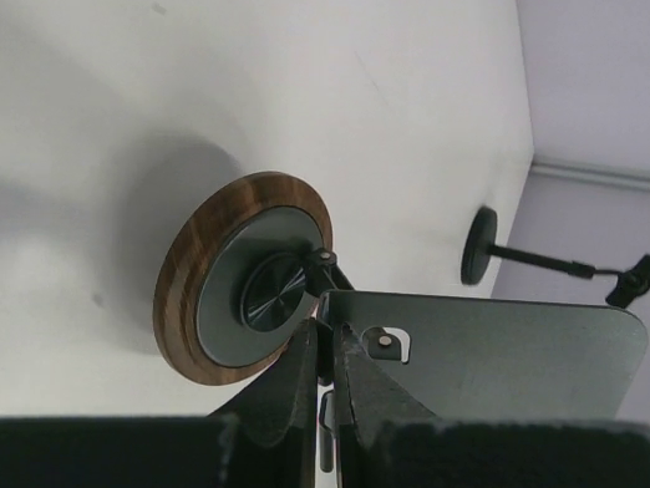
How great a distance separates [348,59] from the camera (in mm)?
297

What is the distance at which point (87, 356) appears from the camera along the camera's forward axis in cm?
18.4

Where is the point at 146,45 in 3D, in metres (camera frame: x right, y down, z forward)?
(-0.064, -0.071, 0.179)

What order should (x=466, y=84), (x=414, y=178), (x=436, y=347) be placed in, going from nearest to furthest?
(x=436, y=347), (x=414, y=178), (x=466, y=84)

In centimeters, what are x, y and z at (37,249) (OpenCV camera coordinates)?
(-9.4, 0.2, 16.0)

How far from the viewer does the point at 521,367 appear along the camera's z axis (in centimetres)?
14.8

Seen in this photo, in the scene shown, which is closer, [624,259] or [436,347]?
[436,347]

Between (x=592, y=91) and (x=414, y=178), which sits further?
(x=592, y=91)

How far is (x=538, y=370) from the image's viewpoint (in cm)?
14.8

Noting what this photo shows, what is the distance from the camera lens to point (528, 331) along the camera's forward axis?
5.54 inches

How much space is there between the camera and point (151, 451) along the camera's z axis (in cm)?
3.2

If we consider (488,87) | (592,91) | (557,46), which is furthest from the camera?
(592,91)

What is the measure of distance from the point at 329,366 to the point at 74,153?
0.360 ft

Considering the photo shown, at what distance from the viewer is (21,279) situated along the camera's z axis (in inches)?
6.20

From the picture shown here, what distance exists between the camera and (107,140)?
17.4 centimetres

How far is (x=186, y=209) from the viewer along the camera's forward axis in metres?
0.212

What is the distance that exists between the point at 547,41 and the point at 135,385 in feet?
2.077

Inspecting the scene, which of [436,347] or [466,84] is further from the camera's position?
[466,84]

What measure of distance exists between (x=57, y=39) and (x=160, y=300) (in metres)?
0.087

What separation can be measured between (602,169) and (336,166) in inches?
30.35

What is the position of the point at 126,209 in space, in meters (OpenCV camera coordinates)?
(-0.075, -0.013, 0.186)

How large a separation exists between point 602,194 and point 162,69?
918 millimetres

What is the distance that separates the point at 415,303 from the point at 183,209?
0.116 metres
